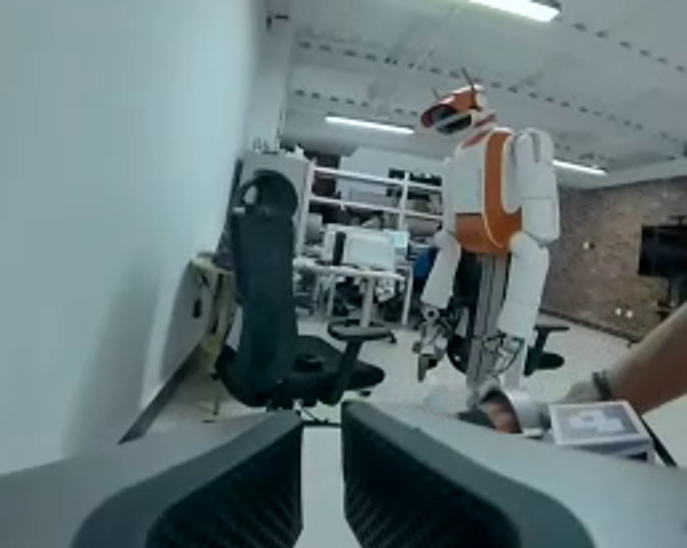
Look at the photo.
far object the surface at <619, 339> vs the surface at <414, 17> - the surface at <619, 339>
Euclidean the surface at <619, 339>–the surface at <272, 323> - 5.12 meters
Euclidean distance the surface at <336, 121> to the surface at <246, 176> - 2.01 meters
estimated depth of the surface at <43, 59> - 0.55 meters
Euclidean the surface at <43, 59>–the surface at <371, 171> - 4.45 meters
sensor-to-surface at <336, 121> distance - 4.41 meters
